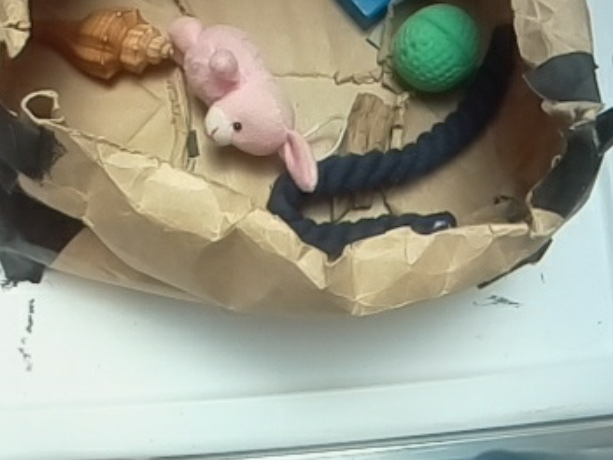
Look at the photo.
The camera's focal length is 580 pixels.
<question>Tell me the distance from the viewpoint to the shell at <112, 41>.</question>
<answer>0.283 metres</answer>
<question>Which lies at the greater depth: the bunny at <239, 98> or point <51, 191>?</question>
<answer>The bunny at <239, 98></answer>
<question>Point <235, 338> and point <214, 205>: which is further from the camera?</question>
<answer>Point <235, 338></answer>
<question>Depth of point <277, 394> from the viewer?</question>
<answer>0.290 metres</answer>
